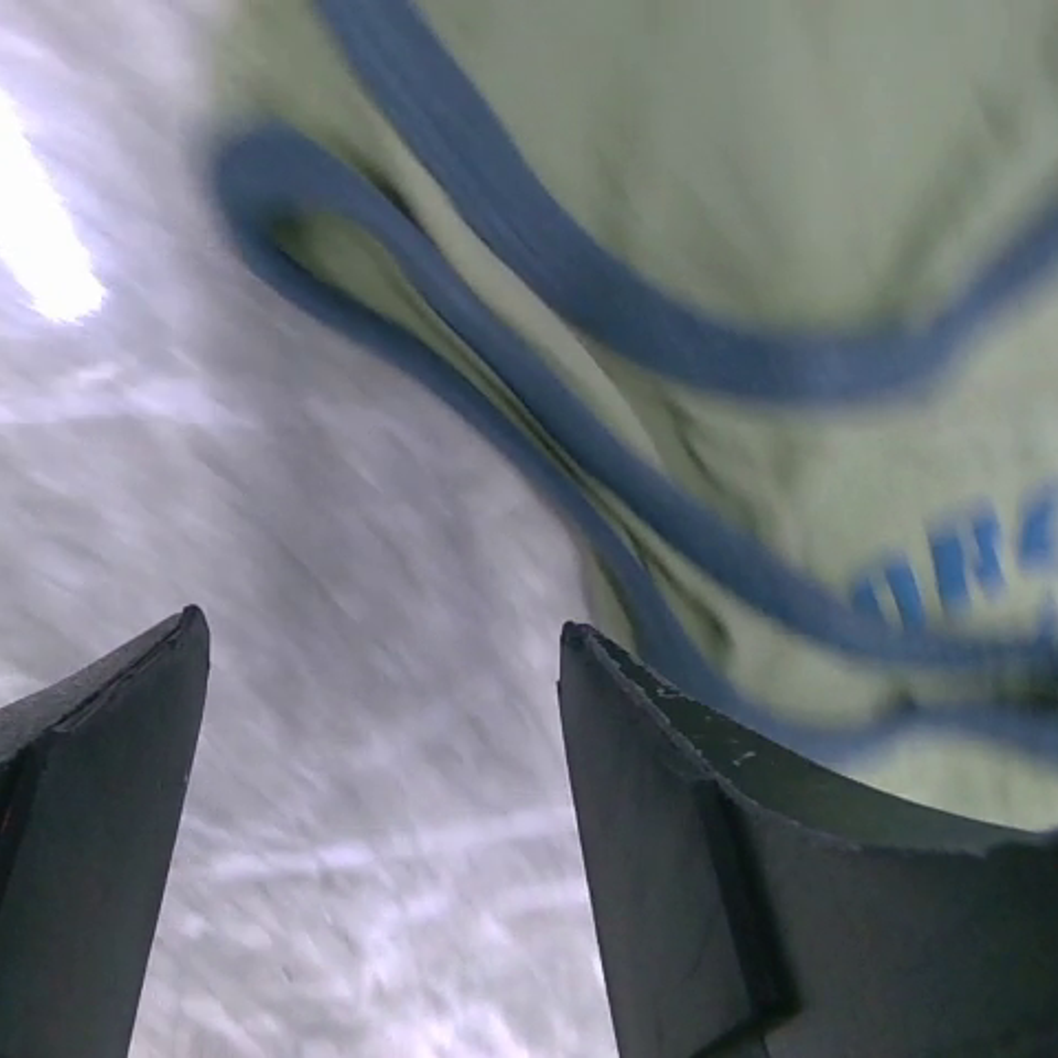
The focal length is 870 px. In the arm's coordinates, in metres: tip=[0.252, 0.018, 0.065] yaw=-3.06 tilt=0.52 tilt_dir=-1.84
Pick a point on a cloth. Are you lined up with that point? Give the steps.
Cloth: at (763, 274)
Where the gripper would land: (345, 517)
Error right in the image ~ 0.095 m
Error up in the image ~ 0.054 m
Image right, in the arm's axes = (cos(yaw), sin(yaw)) = (cos(-3.06), sin(-3.06)) = (-0.997, -0.082)
Image up, in the arm's axes = (-sin(yaw), cos(yaw)) = (0.082, -0.997)
Move = error right * image right + error up * image up = 0.095 * (-0.997, -0.082) + 0.054 * (0.082, -0.997) = (-0.090, -0.062) m
Goal = tip + move = (0.252, 0.018) + (-0.090, -0.062) = (0.162, -0.044) m
Length of the move = sqrt((-0.090)**2 + (-0.062)**2) = 0.109 m
Lined up (within 0.02 m)? 0.109 >= 0.02, so no
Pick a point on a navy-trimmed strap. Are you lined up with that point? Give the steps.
Navy-trimmed strap: at (422, 89)
Where the gripper would land: (345, 517)
Error right in the image ~ 0.016 m
Error up in the image ~ 0.089 m
Image right, in the arm's axes = (cos(yaw), sin(yaw)) = (cos(-3.06), sin(-3.06)) = (-0.997, -0.082)
Image up, in the arm's axes = (-sin(yaw), cos(yaw)) = (0.082, -0.997)
Move = error right * image right + error up * image up = 0.016 * (-0.997, -0.082) + 0.089 * (0.082, -0.997) = (-0.009, -0.090) m
Goal = tip + move = (0.252, 0.018) + (-0.009, -0.090) = (0.243, -0.072) m
Length of the move = sqrt((-0.009)**2 + (-0.090)**2) = 0.090 m
Lined up (within 0.02 m)? 0.090 >= 0.02, so no
